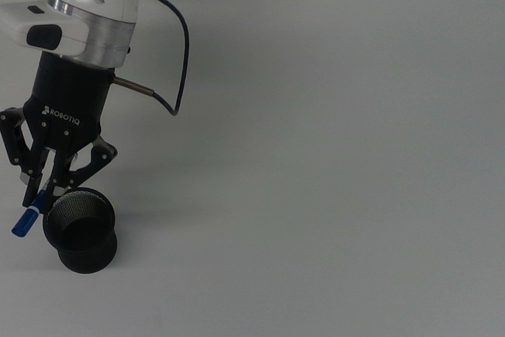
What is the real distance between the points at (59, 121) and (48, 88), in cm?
4.5
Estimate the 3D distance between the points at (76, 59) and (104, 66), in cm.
3.0
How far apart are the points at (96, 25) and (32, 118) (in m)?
0.131
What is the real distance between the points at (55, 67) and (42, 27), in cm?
5.2
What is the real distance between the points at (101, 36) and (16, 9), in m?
0.080
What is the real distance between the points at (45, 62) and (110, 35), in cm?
7.4
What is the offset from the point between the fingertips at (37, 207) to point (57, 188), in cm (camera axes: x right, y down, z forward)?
2.6, -2.1, -1.8
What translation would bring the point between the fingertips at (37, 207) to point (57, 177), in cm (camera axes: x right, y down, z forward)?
2.8, -3.4, -2.8
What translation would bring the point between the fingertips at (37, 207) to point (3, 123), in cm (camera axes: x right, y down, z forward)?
-2.6, -9.0, -3.6
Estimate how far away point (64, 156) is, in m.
0.645
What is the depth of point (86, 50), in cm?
58.5
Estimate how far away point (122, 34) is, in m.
0.595
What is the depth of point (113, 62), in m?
0.604
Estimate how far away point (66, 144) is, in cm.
64.1
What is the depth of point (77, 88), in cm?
60.4
